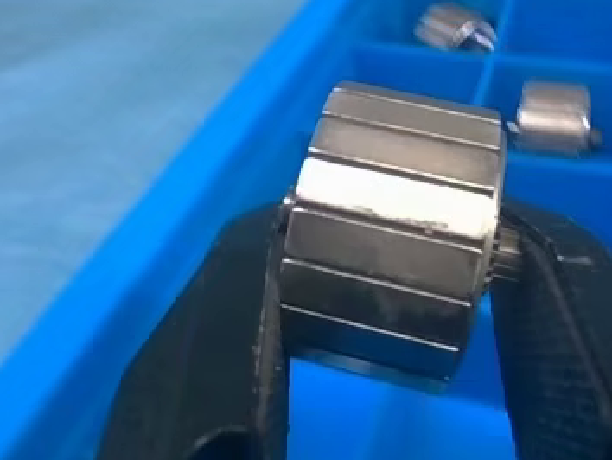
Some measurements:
Operator: Hey, which is nearer the camera, pixel column 427, row 64 or the roller at column 396, row 230?
Robot: the roller at column 396, row 230
Operator: Hey, which is nearer the camera, pixel column 159, row 31 or pixel column 151, row 125?
Robot: pixel column 151, row 125
Operator: Hey, which is nearer the camera, pixel column 31, row 111 or pixel column 376, row 16?
Robot: pixel column 376, row 16
Operator: Hey, which is nearer the camera, pixel column 54, row 343 or pixel column 237, row 14?
Robot: pixel column 54, row 343
